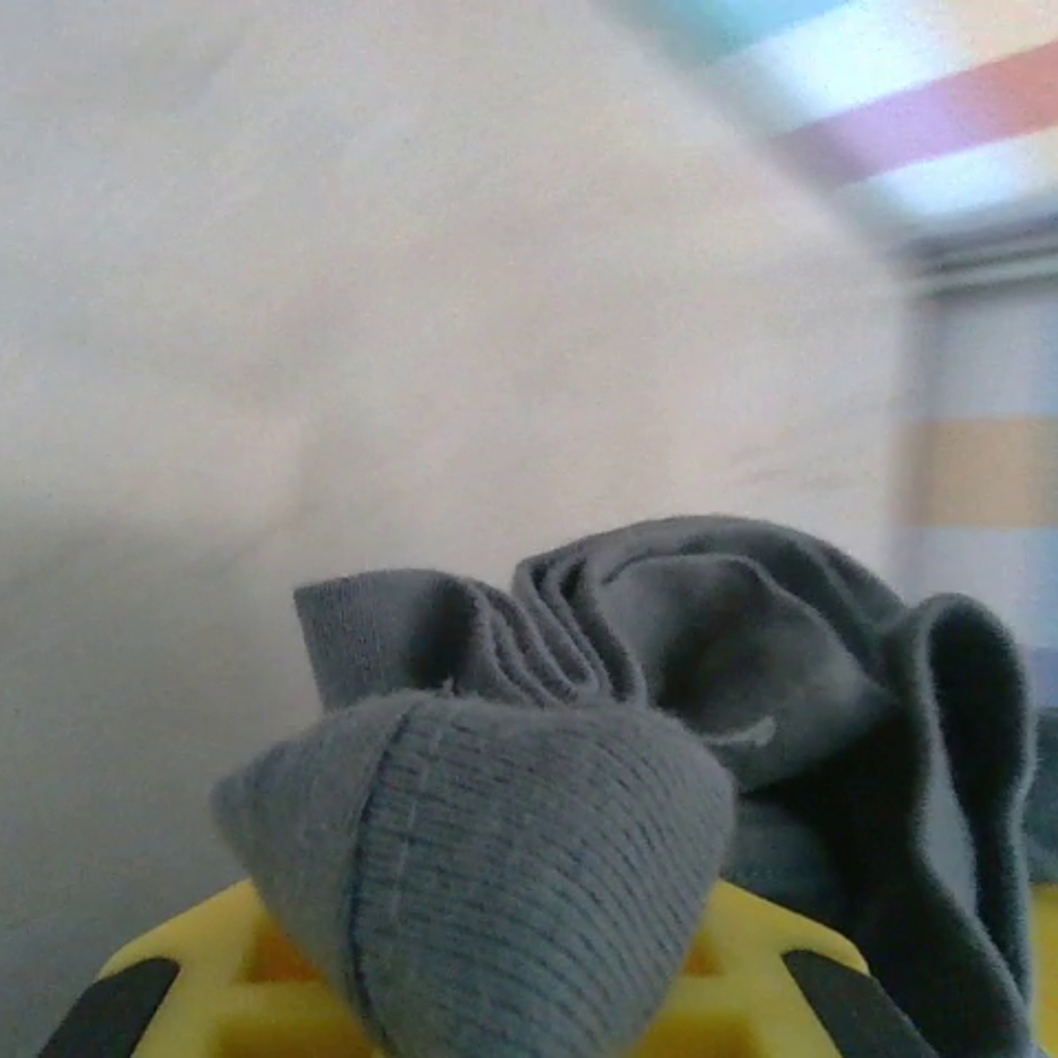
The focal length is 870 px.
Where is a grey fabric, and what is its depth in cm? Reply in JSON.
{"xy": [532, 957], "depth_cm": 5.3}
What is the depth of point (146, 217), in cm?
24.0
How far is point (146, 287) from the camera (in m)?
0.241
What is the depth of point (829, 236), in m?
0.550
